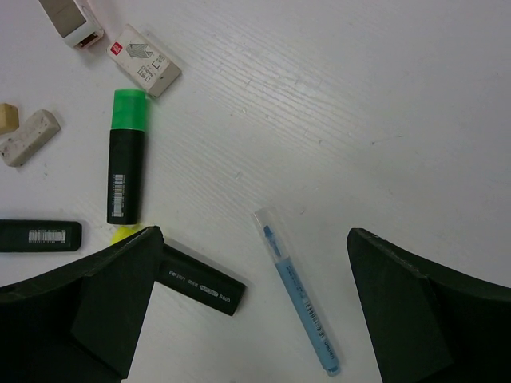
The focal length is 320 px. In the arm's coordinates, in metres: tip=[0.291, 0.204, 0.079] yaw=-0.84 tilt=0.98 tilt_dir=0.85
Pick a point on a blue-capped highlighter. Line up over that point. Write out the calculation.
Blue-capped highlighter: at (265, 217)
Going straight down, the gripper lands at: (273, 231)
Offset right in the image ≈ -0.006 m
Offset up in the image ≈ 0.011 m
Image right, in the arm's axes = (cos(yaw), sin(yaw)) = (cos(-0.84), sin(-0.84)) = (0.667, -0.745)
Image up, in the arm's axes = (-sin(yaw), cos(yaw)) = (0.745, 0.667)
Move = offset right × image right + offset up × image up = -0.006 × (0.667, -0.745) + 0.011 × (0.745, 0.667) = (0.004, 0.012) m
Target = tip + move = (0.291, 0.204) + (0.004, 0.012) = (0.295, 0.216) m
Length of the move = √(0.004² + 0.012²) = 0.013 m
Lined up to begin with (within 0.02 m)? 0.013 < 0.02, so yes
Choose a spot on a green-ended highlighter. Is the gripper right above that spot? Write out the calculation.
Green-ended highlighter: at (130, 103)
Going straight down, the gripper lands at: (273, 231)
Offset right in the image ≈ -0.107 m
Offset up in the image ≈ 0.098 m
Image right, in the arm's axes = (cos(yaw), sin(yaw)) = (cos(-0.84), sin(-0.84)) = (0.667, -0.745)
Image up, in the arm's axes = (-sin(yaw), cos(yaw)) = (0.745, 0.667)
Move = offset right × image right + offset up × image up = -0.107 × (0.667, -0.745) + 0.098 × (0.745, 0.667) = (0.002, 0.145) m
Target = tip + move = (0.291, 0.204) + (0.002, 0.145) = (0.293, 0.349) m
Length of the move = √(0.002² + 0.145²) = 0.145 m
Lined up (within 0.02 m)? 0.145 ≥ 0.02, so no
